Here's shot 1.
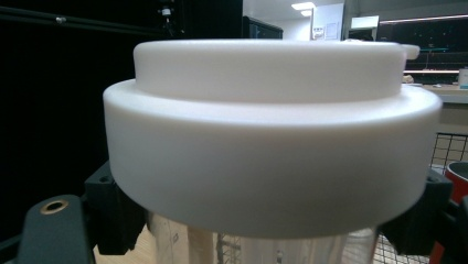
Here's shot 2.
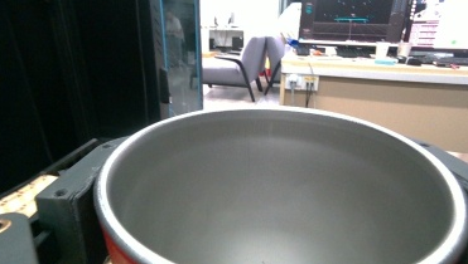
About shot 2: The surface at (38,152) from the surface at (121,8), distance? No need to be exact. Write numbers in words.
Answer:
Thirty inches
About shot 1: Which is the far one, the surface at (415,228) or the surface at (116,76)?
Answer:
The surface at (116,76)
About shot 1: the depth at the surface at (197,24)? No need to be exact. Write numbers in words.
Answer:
Fifty-five inches
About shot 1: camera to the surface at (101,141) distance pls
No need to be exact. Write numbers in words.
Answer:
Forty-four inches
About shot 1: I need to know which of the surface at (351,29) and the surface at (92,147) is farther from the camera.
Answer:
The surface at (351,29)
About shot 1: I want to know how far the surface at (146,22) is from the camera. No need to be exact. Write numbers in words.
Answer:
Forty-nine inches
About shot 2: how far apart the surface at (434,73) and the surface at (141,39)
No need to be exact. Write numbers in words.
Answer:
Fifty-four inches
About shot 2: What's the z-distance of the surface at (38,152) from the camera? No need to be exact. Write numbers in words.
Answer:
Fifty inches
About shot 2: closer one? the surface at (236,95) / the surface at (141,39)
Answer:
The surface at (141,39)
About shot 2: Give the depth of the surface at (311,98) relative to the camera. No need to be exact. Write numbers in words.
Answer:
Fifty-seven inches
